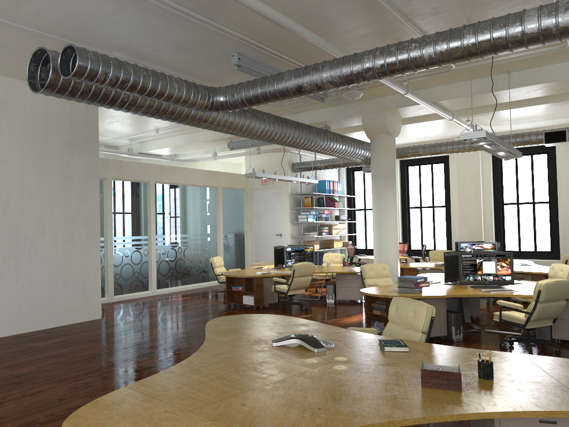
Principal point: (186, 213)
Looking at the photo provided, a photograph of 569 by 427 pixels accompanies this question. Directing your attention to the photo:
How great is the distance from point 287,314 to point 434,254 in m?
6.18

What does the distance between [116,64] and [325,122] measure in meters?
7.10

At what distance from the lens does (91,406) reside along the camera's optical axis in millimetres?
2899

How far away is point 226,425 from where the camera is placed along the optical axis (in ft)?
8.50

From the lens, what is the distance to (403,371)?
348 centimetres

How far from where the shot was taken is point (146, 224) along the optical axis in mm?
13072

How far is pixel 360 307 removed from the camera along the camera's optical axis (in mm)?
10574

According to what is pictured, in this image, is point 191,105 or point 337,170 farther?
point 337,170

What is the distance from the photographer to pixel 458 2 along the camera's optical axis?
5.96m

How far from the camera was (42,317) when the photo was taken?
29.1 feet

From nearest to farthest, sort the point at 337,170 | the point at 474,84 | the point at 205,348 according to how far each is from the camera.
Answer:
the point at 205,348 → the point at 474,84 → the point at 337,170

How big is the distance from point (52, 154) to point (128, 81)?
3991 mm

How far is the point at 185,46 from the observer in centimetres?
726

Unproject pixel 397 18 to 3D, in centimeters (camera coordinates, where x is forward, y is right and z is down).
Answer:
(640, 274, -253)

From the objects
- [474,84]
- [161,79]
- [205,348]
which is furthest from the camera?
[474,84]

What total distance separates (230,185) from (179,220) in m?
2.61

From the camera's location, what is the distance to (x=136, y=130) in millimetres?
13435

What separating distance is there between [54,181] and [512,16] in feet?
23.7

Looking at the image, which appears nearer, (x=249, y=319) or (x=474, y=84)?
(x=249, y=319)

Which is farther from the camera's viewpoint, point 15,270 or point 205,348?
point 15,270

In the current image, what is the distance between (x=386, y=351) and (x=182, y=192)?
10435 millimetres

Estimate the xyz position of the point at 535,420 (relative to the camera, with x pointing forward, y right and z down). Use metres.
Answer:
(3.03, 2.15, 1.27)

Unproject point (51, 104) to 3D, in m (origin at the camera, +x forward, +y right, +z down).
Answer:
(9.16, -2.49, -2.02)
